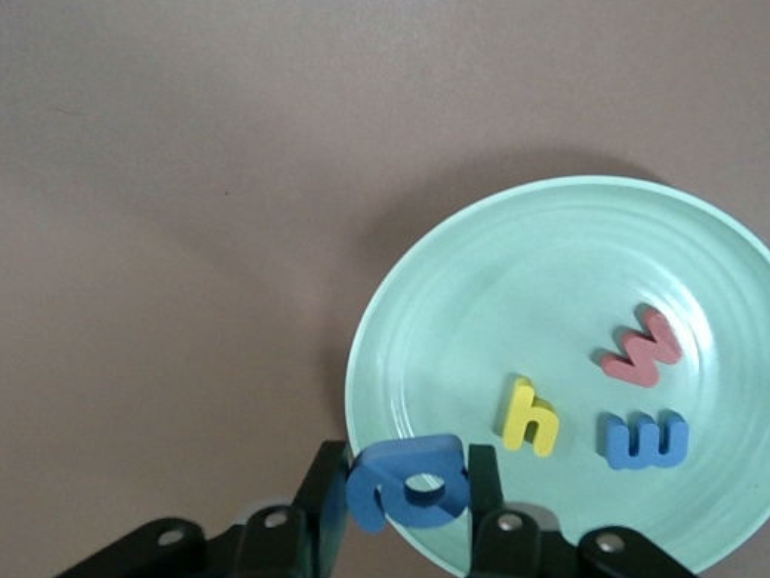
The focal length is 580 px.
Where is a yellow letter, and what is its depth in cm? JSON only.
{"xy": [532, 417], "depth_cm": 26.2}
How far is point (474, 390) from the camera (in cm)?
26.8
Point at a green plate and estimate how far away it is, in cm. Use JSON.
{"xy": [524, 285], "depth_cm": 25.5}
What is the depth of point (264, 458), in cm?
28.7
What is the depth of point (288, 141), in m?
0.247
